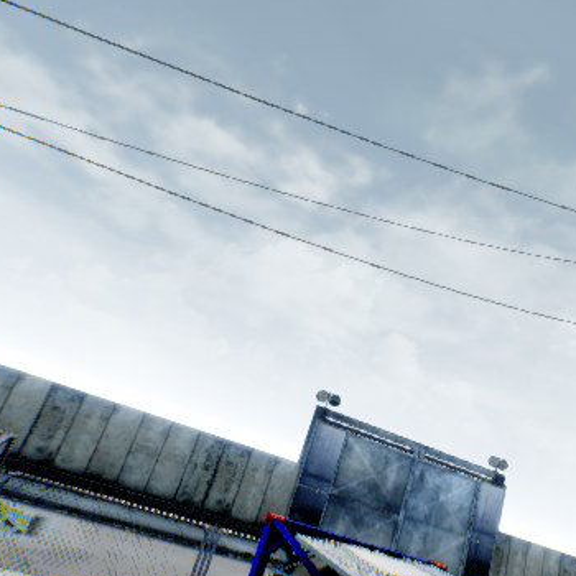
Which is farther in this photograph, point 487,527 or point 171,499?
point 487,527

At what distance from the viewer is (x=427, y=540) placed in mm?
26036

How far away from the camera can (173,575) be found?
51.6 ft

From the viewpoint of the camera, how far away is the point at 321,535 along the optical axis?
24.9 feet

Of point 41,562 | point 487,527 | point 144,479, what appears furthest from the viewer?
point 487,527

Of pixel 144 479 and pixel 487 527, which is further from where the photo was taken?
pixel 487 527

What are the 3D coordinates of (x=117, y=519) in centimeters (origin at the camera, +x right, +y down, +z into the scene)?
(-564, 791, 1952)

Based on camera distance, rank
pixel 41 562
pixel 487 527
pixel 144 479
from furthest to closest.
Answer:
pixel 487 527 → pixel 144 479 → pixel 41 562

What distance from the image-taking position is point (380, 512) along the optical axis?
25.6 meters

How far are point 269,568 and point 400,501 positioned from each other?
8543mm

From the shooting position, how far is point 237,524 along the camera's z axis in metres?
23.5

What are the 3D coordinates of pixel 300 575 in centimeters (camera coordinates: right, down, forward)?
(22, 351, 671)

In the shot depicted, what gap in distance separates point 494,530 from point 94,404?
67.9ft

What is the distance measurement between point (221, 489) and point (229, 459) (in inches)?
47.6

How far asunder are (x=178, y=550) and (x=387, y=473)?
11238 millimetres

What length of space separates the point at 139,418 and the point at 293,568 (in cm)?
1729

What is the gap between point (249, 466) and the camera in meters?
24.1

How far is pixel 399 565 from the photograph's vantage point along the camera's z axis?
22.6 ft

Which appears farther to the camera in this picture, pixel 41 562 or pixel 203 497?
pixel 203 497

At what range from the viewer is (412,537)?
2585 cm

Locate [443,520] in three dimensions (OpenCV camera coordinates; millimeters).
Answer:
(8045, 11706, 26516)

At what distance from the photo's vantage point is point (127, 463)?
2267 cm

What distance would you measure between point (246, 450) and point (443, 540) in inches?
443
